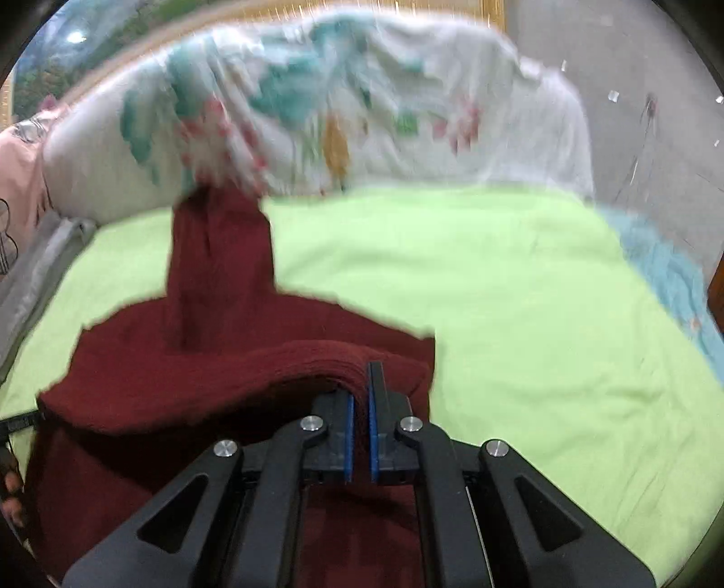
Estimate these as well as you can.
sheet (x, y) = 498,294
